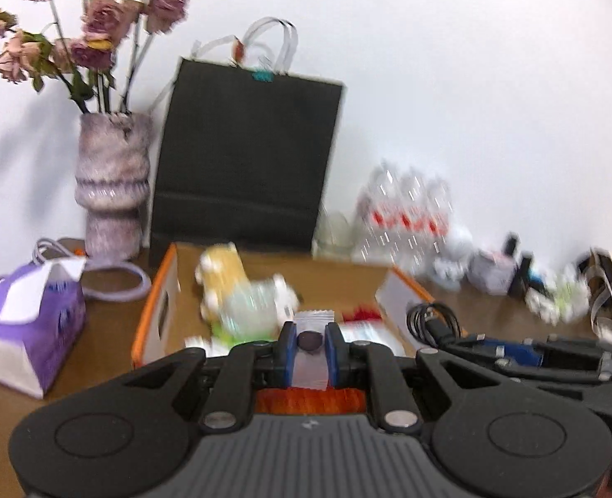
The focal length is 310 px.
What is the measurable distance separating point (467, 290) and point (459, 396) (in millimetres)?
667

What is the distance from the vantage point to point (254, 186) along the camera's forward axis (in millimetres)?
447

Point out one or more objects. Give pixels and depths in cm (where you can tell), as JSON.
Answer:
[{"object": "clear packet", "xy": [310, 362]}, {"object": "box", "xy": [160, 306], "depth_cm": 29.1}]

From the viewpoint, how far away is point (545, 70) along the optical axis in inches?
21.77

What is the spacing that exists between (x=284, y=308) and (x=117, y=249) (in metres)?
0.301

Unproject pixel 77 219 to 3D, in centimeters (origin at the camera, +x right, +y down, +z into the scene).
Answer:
(-46.2, -6.2, 50.1)

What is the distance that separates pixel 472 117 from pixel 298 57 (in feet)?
1.305

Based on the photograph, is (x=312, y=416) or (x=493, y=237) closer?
(x=312, y=416)

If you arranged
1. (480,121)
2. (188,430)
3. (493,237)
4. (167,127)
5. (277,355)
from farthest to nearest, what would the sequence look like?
(493,237) → (480,121) → (167,127) → (277,355) → (188,430)

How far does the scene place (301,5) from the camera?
0.440m

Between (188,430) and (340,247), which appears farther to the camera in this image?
(340,247)

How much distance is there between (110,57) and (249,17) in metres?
0.273

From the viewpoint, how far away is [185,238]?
45.0cm

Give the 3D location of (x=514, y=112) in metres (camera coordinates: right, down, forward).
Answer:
(0.514, -0.341, 0.584)

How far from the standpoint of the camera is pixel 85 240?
0.439 meters

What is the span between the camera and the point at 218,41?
1.418 feet

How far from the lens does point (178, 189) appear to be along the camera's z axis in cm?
42.3

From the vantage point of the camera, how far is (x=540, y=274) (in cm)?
76.0
